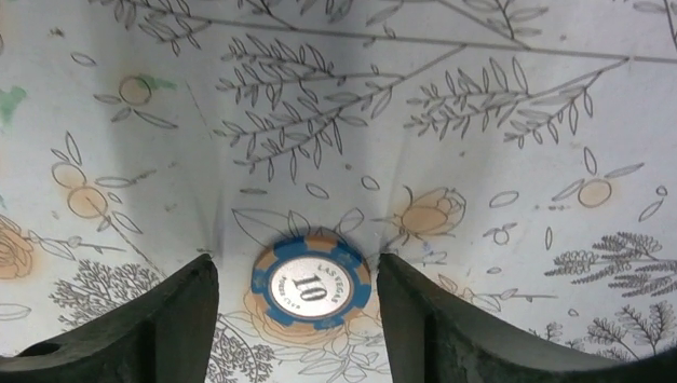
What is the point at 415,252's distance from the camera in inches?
5.93

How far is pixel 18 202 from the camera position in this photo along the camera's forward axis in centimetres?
13.7

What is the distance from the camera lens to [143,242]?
146 millimetres

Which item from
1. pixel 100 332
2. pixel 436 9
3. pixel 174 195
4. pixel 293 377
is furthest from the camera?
pixel 293 377

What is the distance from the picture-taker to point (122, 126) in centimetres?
12.5

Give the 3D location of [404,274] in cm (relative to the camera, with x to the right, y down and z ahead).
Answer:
(1.7, 2.2, 12.3)

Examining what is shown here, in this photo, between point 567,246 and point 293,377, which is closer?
point 567,246

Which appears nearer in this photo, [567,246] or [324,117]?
[324,117]

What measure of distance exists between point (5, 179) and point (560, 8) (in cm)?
15.8

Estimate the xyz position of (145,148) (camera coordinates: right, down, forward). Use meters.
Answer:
(-0.055, -0.012, 0.129)

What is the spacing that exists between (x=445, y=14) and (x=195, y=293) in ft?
0.298

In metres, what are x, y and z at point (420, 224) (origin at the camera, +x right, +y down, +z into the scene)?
(0.025, 0.010, 0.145)

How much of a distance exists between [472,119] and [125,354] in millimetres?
100

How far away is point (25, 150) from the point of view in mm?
128

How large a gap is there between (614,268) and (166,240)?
0.473ft

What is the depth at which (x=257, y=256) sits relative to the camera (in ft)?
0.492

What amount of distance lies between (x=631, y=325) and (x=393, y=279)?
0.329 ft

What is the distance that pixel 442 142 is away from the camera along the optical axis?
0.131 m

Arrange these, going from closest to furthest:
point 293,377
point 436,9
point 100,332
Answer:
1. point 100,332
2. point 436,9
3. point 293,377

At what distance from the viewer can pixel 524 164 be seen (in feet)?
0.443

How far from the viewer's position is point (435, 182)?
0.137 m

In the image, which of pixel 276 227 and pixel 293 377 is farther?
pixel 293 377

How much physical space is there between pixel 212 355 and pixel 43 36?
4.83 inches
